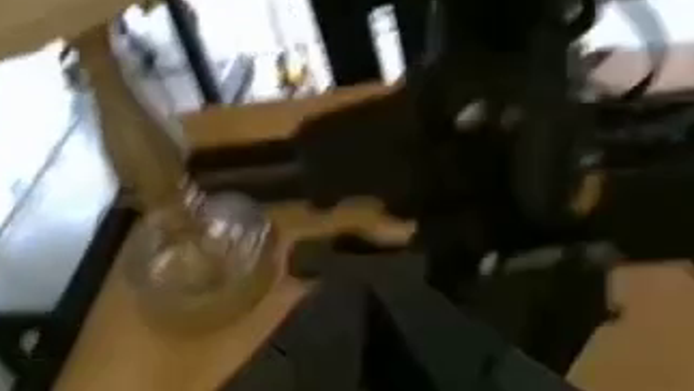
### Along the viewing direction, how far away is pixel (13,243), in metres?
2.427

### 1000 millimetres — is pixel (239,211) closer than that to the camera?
Yes.

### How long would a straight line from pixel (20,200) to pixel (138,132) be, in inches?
96.8

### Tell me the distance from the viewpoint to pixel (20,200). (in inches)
103.9

